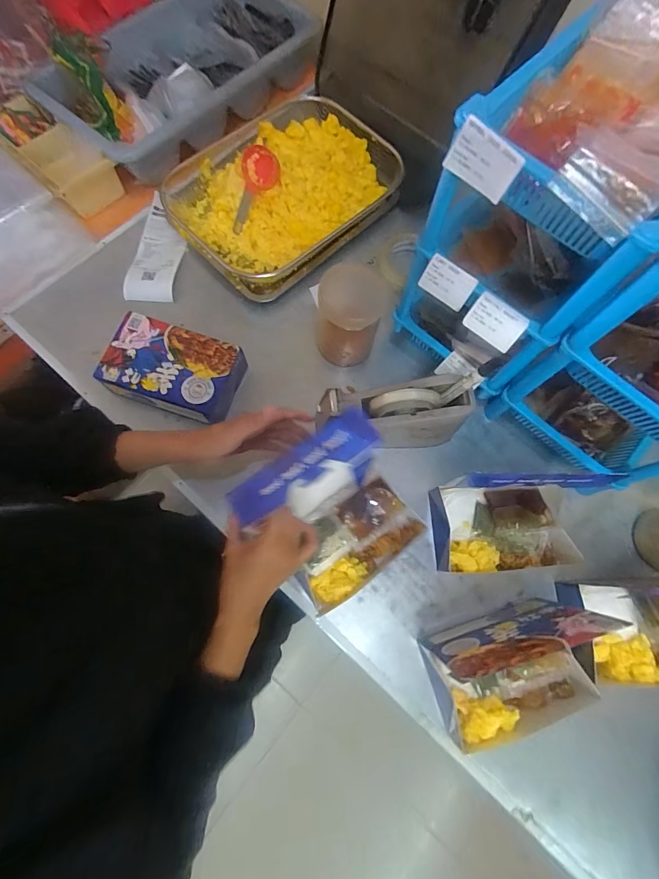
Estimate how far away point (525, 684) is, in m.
0.361
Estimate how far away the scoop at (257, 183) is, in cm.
63.3
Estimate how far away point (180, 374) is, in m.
0.535
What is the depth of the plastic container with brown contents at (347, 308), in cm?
55.7
